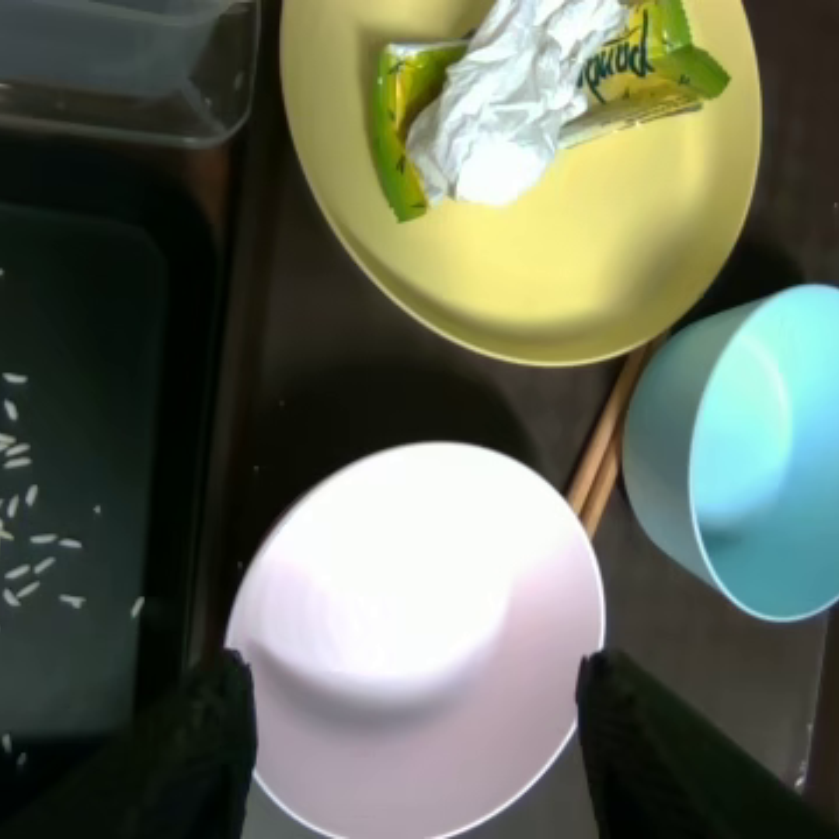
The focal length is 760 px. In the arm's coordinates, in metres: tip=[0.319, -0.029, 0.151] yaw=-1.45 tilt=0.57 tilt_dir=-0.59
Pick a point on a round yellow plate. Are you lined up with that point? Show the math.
Round yellow plate: pixel (553, 278)
Going straight down, the gripper lands at: (217, 510)
Error right in the picture ≈ 0.121 m
Error up in the picture ≈ 0.080 m
Picture right, in the arm's axes = (cos(yaw), sin(yaw)) = (cos(-1.45), sin(-1.45)) = (0.121, -0.993)
Picture up, in the arm's axes = (-sin(yaw), cos(yaw)) = (0.993, 0.121)
Move = error right × picture right + error up × picture up = 0.121 × (0.121, -0.993) + 0.080 × (0.993, 0.121) = (0.094, -0.110) m
Target = tip + move = (0.319, -0.029) + (0.094, -0.110) = (0.413, -0.139) m
Length of the move = √(0.094² + (-0.110)²) = 0.145 m
Lined up (within 0.02 m)? 0.145 ≥ 0.02, so no
